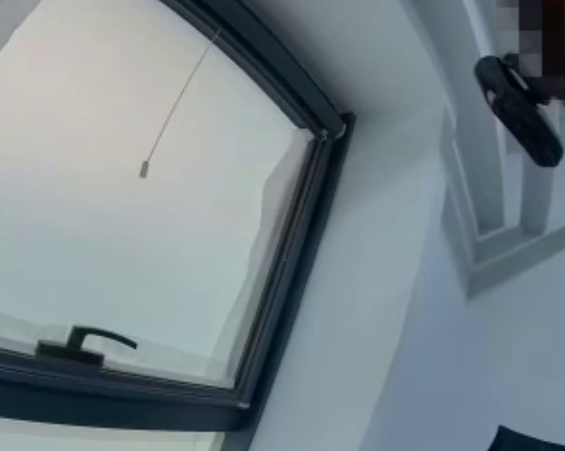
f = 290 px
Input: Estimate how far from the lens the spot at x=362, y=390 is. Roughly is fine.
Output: 50 cm.
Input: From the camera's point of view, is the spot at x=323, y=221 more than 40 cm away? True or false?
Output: True.
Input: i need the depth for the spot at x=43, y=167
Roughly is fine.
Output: 40 cm.
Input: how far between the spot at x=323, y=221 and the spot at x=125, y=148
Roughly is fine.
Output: 49 cm.
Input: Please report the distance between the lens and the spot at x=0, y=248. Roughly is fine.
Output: 34 cm.
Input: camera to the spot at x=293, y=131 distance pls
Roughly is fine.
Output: 84 cm.
